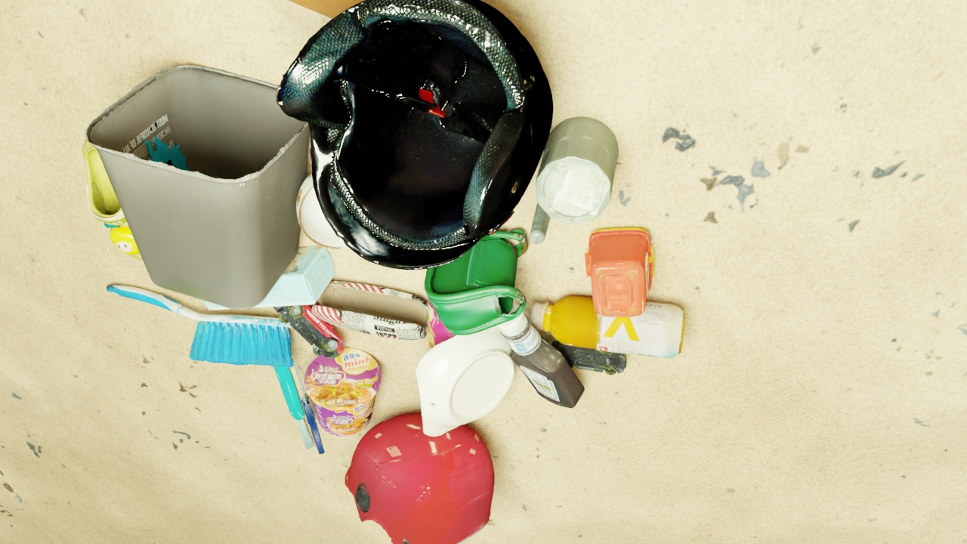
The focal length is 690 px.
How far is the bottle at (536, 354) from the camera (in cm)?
90.0
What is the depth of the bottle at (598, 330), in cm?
87.7
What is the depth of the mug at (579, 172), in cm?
76.1
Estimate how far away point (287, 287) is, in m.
0.925
